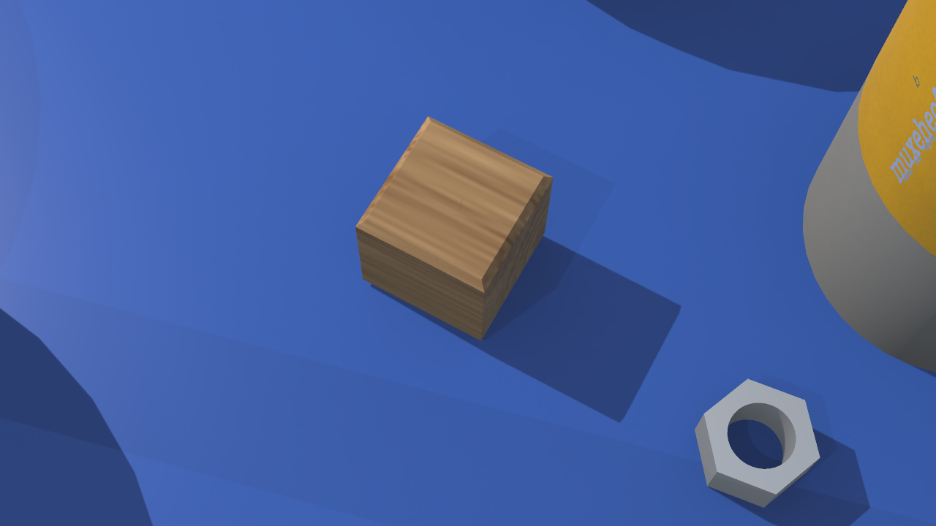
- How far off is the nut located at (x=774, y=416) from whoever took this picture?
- 247 mm
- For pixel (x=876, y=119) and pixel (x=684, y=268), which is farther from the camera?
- pixel (x=684, y=268)
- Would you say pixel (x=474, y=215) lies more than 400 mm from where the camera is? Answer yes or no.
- no
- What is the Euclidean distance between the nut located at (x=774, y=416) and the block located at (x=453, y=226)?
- 70 mm
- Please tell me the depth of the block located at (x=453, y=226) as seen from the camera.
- 239 mm
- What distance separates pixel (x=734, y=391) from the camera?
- 244 mm
